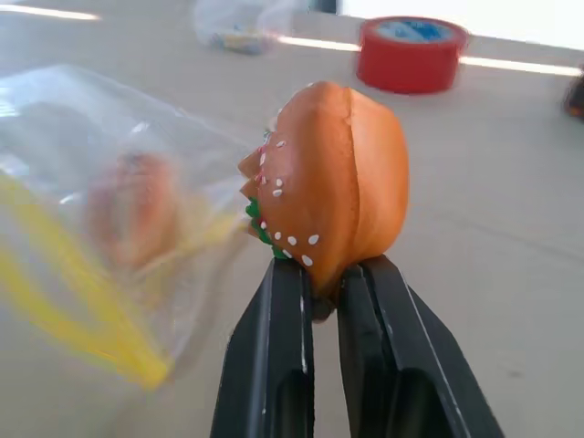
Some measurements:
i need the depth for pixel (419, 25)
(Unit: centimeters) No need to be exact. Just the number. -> 41
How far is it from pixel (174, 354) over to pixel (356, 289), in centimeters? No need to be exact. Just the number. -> 12
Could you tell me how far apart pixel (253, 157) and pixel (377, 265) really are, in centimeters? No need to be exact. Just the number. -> 4
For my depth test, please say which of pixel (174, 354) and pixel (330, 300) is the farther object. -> pixel (174, 354)
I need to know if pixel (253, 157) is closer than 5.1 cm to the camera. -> No
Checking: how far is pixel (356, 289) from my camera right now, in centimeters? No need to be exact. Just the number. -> 7
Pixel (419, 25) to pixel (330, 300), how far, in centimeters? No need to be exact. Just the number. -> 43
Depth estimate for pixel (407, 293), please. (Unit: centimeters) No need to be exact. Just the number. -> 7
